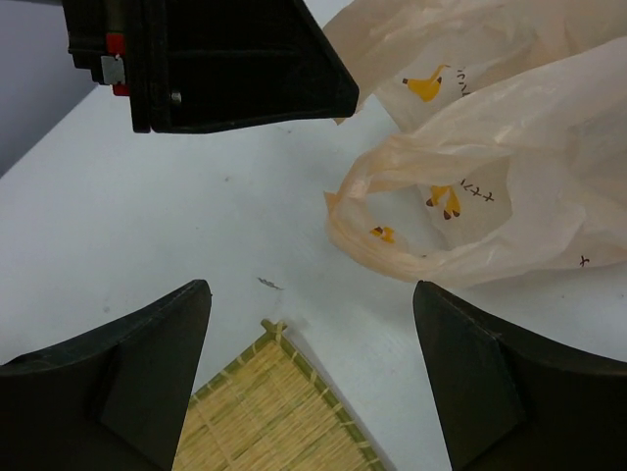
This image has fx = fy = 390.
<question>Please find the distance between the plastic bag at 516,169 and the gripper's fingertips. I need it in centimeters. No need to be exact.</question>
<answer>I'd put it at 11 cm.</answer>
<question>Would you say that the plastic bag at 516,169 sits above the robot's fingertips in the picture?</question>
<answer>Yes.</answer>
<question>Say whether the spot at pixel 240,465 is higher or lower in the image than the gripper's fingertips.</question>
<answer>In the image, the spot at pixel 240,465 appears lower than the gripper's fingertips.</answer>
